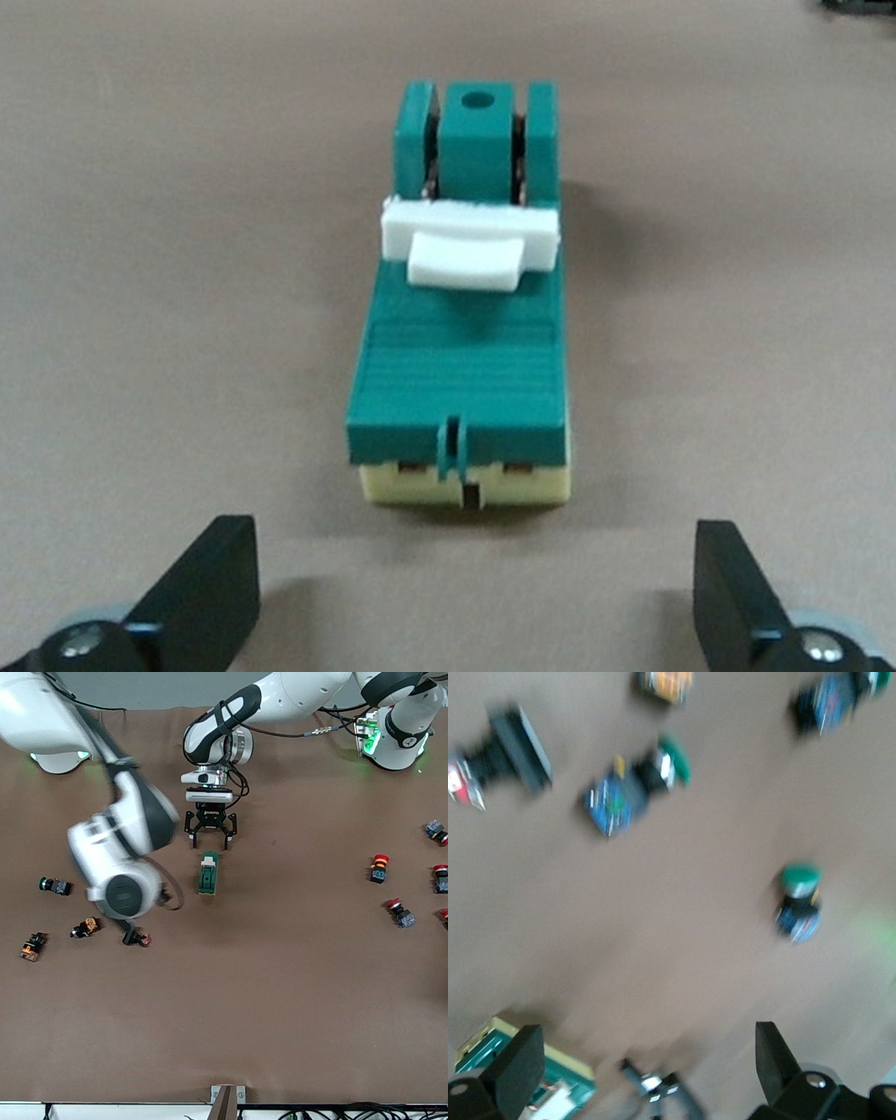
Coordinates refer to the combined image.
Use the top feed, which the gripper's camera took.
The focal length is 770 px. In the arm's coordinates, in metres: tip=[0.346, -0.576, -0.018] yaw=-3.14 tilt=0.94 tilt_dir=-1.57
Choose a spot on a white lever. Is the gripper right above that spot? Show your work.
White lever: at (462, 242)
Where the gripper would land: (475, 564)
Gap right in the picture ≈ -0.001 m
Gap up in the picture ≈ 0.047 m
Picture right, in the arm's axes = (cos(yaw), sin(yaw)) = (cos(-3.14), sin(-3.14)) = (-1.000, -0.002)
Picture up, in the arm's axes = (-sin(yaw), cos(yaw)) = (0.002, -1.000)
Move = gap right × picture right + gap up × picture up = -0.001 × (-1.000, -0.002) + 0.047 × (0.002, -1.000) = (0.001, -0.047) m
Goal = tip + move = (0.346, -0.576) + (0.001, -0.047) = (0.347, -0.623) m
Length of the move = √(0.001² + (-0.047)²) = 0.047 m
Lined up (within 0.02 m)? 0.047 ≥ 0.02, so no
